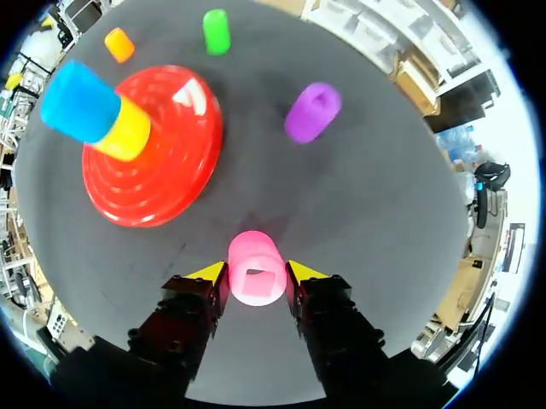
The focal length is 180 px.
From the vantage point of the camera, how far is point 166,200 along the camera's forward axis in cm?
13.5

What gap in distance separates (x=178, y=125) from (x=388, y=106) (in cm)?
25.2

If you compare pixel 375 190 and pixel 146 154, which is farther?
pixel 375 190

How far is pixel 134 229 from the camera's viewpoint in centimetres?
15.3

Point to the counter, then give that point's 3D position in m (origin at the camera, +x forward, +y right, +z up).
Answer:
[375,213], at (0.173, 0.126, -0.016)

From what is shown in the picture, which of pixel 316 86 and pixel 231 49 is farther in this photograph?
pixel 231 49

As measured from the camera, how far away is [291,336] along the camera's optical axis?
0.544 ft

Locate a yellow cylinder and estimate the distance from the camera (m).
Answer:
(126, 139), 0.110 m

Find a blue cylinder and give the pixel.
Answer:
[78,102]

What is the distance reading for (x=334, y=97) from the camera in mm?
114

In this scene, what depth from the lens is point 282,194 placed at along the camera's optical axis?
0.541ft

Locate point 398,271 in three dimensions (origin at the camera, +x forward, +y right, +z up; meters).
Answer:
(0.177, 0.183, -0.098)

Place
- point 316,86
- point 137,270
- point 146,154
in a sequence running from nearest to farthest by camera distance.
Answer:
point 316,86, point 146,154, point 137,270

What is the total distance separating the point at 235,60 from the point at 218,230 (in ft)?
0.620

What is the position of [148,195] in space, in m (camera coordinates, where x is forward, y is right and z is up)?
(0.132, -0.098, 0.003)

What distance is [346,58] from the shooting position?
0.556 feet

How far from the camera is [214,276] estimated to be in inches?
3.66

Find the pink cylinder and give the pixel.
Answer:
(255,275)

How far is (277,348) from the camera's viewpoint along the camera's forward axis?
0.541 feet

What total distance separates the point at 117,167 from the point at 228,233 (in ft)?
0.414

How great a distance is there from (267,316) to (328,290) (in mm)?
125
